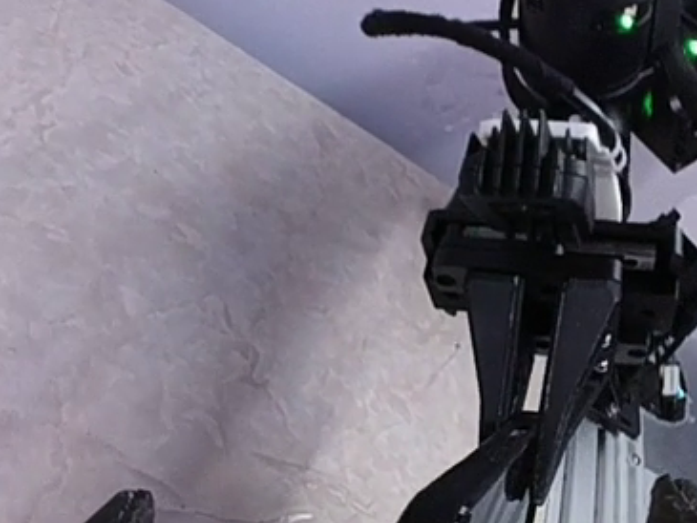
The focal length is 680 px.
Query: Along the viewing direction, how far away is the spot at [661, 121] (cm)?
Result: about 28.4 cm
Query: Compute the depth of the spot at [608, 165] in camera coordinates. [cm]
Result: about 20.9 cm
Query: I'd like the distance from the camera to the spot at [449, 422]. [cm]
Result: about 44.4 cm
Query: Work out how far the spot at [661, 121] is from the spot at [608, 165]. [cm]
Result: about 10.1 cm
Query: The spot at [562, 249] — depth (cm)?
Result: about 23.7 cm
Query: What's the camera's distance to the spot at [35, 134] (cm)?
Result: about 44.9 cm
Query: Determine the distance from the spot at [562, 249] to the spot at [233, 35]. [cm]
Result: about 66.6 cm
